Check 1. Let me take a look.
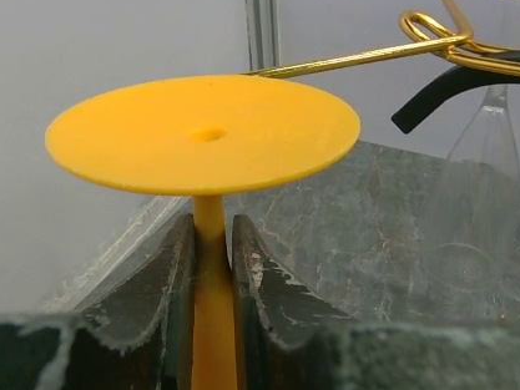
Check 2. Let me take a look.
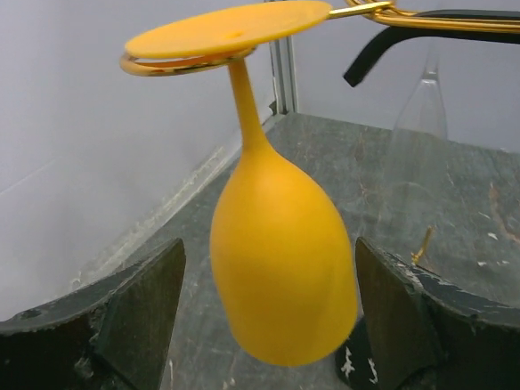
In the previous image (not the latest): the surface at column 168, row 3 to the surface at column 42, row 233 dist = 262 mm
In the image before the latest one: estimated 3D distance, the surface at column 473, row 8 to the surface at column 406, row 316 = 343 mm
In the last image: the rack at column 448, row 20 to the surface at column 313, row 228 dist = 108 mm
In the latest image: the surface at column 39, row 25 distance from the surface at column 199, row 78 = 220 mm
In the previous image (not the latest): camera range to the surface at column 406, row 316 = 421 mm
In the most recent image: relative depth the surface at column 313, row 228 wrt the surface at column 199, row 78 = -346 mm
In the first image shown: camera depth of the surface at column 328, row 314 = 80 mm
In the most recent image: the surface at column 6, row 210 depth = 327 mm
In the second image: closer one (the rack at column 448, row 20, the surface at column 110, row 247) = The rack at column 448, row 20
